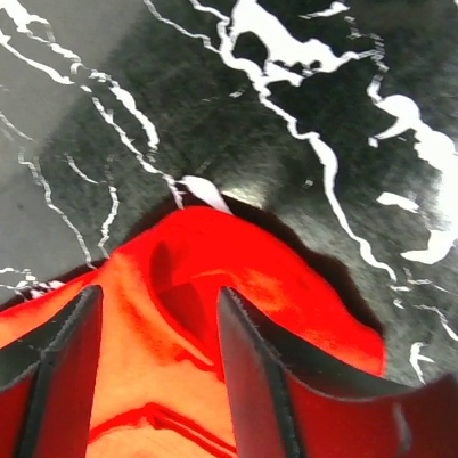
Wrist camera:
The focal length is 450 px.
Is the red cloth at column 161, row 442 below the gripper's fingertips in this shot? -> yes
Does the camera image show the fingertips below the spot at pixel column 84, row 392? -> no
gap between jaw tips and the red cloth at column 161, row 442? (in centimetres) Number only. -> 13.1
